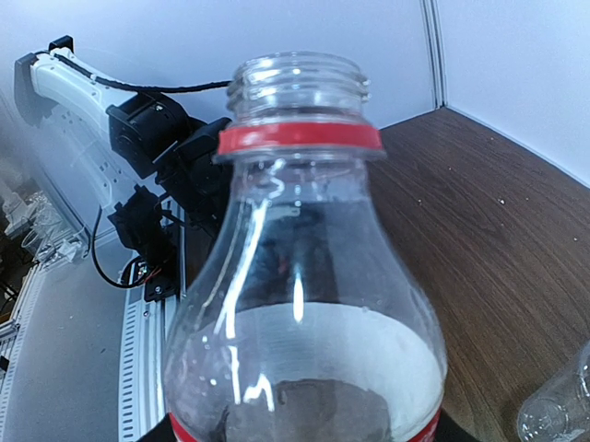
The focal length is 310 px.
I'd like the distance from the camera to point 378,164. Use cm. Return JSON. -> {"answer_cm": 60.1}
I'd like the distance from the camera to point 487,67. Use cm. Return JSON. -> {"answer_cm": 55.1}
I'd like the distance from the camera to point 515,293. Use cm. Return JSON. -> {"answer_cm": 31.7}
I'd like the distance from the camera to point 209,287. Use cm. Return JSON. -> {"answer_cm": 6.0}
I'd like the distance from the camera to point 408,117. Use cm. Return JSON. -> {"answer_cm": 78.5}
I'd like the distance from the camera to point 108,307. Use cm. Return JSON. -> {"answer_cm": 48.9}
